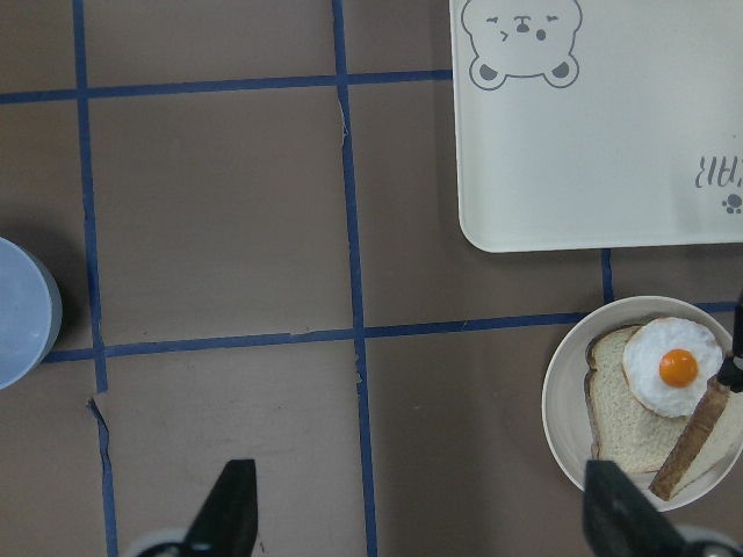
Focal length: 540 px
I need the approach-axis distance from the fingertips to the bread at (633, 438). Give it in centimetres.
Estimated 33 centimetres.

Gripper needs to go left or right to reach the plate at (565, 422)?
I'd say right.

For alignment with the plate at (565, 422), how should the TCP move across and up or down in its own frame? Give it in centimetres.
Aligning the claw with the plate at (565, 422) in the gripper's own frame takes 17 centimetres right and 12 centimetres down.

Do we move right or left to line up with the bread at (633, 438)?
right

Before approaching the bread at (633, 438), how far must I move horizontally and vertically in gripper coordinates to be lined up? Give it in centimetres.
Move the gripper 22 centimetres right and 13 centimetres down.

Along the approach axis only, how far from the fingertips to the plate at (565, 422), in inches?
Roughly 13 inches ahead of the tips.

